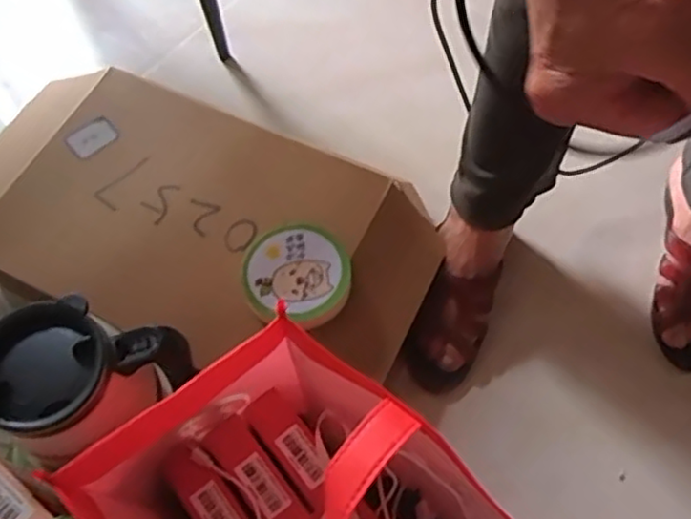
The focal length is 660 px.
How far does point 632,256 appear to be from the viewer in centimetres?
72.9

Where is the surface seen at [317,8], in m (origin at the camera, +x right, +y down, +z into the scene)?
(-0.039, -0.349, 0.921)

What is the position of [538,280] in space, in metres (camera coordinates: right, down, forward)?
(0.207, 0.023, 0.712)

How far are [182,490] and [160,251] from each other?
0.256 metres

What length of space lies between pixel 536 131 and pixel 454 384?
259 mm

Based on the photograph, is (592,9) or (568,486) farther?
(568,486)

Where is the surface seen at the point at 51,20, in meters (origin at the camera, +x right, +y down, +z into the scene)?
(-0.588, -0.478, 1.326)

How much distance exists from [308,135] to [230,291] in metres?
0.277

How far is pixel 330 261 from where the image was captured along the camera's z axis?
597 millimetres

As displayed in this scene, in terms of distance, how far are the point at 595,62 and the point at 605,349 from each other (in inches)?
21.28

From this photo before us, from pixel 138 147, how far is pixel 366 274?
0.920 feet

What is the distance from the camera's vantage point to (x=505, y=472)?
0.627 m

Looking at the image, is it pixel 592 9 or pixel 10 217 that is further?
pixel 10 217

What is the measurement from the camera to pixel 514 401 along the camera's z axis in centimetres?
66.3

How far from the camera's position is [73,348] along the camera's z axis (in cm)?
42.9

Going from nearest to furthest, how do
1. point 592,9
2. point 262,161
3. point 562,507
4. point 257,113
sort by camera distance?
point 592,9
point 562,507
point 262,161
point 257,113

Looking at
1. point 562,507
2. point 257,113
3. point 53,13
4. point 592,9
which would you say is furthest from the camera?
point 53,13

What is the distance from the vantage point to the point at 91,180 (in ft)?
2.231

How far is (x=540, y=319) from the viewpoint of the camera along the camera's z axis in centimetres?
69.9

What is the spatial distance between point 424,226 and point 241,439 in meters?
0.286

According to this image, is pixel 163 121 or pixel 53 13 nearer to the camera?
pixel 163 121

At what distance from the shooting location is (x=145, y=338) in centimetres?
43.8

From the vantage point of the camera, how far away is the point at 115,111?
717 millimetres
